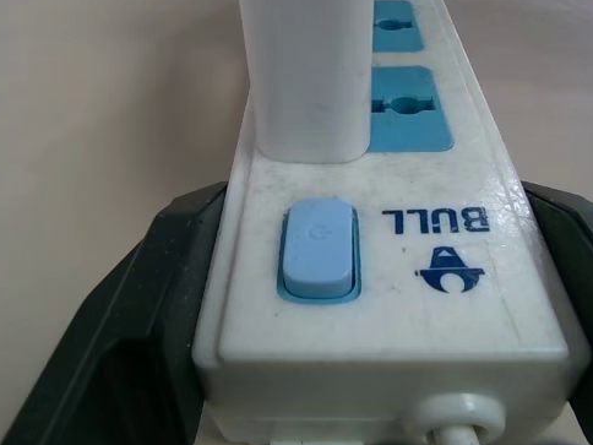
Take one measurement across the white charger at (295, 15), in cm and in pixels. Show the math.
Real size: about 2.1 cm
Edges: (241, 15), (373, 15)
Apparent size = 373 - 241 = 132 px
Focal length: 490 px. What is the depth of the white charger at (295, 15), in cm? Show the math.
Distance from the camera = focal length * real size / apparent size = 490 * 2.1 / 132 = 7.8 cm
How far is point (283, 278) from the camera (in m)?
0.073
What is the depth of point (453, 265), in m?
0.076
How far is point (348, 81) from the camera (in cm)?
8.3
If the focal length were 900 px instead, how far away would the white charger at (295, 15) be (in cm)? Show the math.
Distance from the camera = focal length * real size / apparent size = 900 * 2.1 / 132 = 14.3 cm
